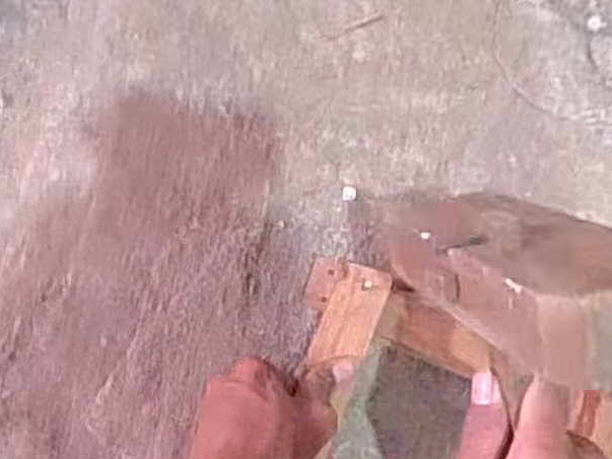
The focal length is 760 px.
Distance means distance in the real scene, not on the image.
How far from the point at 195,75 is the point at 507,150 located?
0.770ft

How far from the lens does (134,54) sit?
21.57 inches

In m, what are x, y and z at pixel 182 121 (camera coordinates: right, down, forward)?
(-0.091, -0.078, 0.547)

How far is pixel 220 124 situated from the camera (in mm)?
553

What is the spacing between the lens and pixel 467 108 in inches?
23.44

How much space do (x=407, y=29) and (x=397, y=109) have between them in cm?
6.0

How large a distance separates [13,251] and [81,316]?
0.068m

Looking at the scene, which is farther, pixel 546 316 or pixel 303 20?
pixel 303 20

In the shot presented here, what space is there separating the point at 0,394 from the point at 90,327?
0.259 ft

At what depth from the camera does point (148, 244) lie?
1.733 ft

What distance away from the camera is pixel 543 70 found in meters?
0.609

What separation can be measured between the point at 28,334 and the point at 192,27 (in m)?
0.253

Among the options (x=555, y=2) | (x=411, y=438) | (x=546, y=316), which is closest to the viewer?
(x=546, y=316)

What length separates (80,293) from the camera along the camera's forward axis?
1.687ft

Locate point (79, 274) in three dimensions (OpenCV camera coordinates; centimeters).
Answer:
(-15.9, 3.2, 51.6)

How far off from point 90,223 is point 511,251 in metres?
0.287

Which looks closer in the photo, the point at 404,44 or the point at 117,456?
the point at 117,456

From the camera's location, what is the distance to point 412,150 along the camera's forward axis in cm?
58.4

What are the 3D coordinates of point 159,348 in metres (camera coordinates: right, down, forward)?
(-0.102, 0.084, 0.519)

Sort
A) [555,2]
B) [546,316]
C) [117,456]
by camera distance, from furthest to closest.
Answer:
[555,2] → [117,456] → [546,316]

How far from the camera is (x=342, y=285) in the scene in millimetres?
532

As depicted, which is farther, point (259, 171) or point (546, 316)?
point (259, 171)

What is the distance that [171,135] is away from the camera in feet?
1.779
